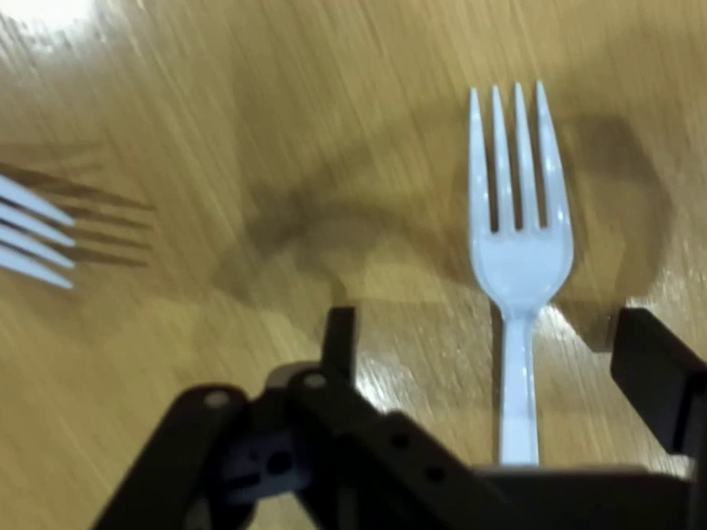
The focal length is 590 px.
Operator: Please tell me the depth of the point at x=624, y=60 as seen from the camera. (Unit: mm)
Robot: around 140 mm
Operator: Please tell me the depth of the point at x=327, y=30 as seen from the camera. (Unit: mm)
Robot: around 139 mm
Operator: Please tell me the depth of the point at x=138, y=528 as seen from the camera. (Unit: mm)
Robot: around 83 mm
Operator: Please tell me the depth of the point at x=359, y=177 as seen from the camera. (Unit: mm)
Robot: around 151 mm
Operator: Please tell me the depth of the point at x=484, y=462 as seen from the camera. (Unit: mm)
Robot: around 181 mm
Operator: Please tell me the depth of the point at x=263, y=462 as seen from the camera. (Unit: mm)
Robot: around 114 mm
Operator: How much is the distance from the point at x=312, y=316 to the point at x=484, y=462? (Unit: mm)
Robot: around 72 mm
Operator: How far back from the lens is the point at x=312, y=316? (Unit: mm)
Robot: around 165 mm
